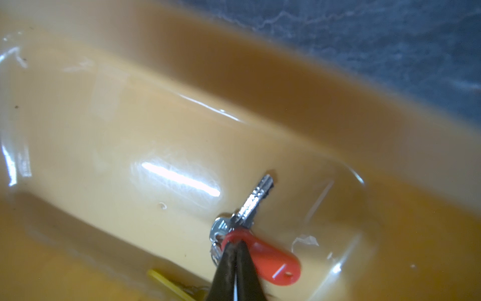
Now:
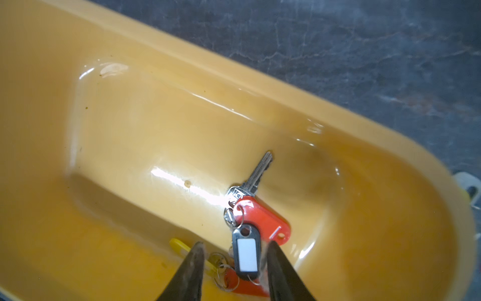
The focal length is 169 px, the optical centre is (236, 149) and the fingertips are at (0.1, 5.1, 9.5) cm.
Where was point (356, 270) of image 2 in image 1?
out of view
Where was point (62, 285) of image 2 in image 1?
out of view
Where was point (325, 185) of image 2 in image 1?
[353, 213]
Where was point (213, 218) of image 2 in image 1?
[198, 249]
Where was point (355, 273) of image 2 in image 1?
out of view
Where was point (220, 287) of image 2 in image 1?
out of view
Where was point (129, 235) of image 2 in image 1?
[97, 265]
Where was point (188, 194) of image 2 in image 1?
[164, 220]
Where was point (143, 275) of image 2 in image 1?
out of view
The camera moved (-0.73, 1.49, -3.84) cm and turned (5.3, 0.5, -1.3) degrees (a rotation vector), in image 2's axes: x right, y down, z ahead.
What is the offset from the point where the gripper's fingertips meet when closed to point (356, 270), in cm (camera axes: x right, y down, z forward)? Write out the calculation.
Same point in image 1: out of view, so can't triangulate
Estimated depth ≈ 9.4 cm
Right of the camera ≈ 6.7 cm
Down from the camera ≈ 6.3 cm
Offset = (right, down, depth) − fingertips = (6.7, 6.3, 9.4) − (0.1, 5.1, 9.5) = (6.6, 1.2, -0.1) cm
Between the fingers? no
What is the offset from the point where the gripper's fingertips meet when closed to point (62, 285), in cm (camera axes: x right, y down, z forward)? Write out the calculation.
Same point in image 1: out of view, so can't triangulate
Estimated depth ≈ 11.4 cm
Right of the camera ≈ -11.8 cm
Down from the camera ≈ 8.6 cm
Offset = (right, down, depth) − fingertips = (-11.8, 8.6, 11.4) − (0.1, 5.1, 9.5) = (-11.9, 3.5, 1.9) cm
Between the fingers? no
